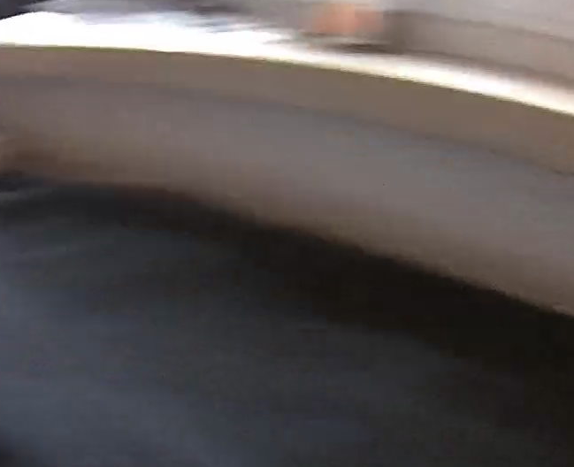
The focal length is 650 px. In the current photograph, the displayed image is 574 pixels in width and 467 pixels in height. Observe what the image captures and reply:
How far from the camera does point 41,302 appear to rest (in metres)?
0.28

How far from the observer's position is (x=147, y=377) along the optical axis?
23.4cm

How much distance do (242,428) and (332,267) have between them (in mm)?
116

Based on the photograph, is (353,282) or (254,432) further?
(353,282)

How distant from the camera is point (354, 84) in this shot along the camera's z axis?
0.32 m

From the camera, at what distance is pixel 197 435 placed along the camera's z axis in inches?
8.17

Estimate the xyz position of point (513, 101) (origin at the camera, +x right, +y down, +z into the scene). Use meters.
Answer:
(0.102, -0.061, 0.281)

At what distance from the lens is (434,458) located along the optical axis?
208mm

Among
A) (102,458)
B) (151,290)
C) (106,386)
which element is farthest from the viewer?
(151,290)

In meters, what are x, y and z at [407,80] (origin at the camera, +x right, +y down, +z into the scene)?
(0.058, -0.074, 0.306)

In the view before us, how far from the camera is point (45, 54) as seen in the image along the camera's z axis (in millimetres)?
443

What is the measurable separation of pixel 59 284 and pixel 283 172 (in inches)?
6.72

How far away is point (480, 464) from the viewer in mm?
207

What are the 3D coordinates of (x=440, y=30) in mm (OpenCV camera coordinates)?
(105, -137, 421)

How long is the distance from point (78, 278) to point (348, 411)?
14.7 centimetres

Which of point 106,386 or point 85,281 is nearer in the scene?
point 106,386

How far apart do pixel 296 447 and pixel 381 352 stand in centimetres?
6.7

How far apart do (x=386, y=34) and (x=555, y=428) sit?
0.27 m

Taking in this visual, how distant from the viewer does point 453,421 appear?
225 millimetres

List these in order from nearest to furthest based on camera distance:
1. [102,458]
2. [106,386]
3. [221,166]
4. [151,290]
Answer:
1. [102,458]
2. [106,386]
3. [151,290]
4. [221,166]

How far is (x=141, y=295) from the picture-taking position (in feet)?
0.94
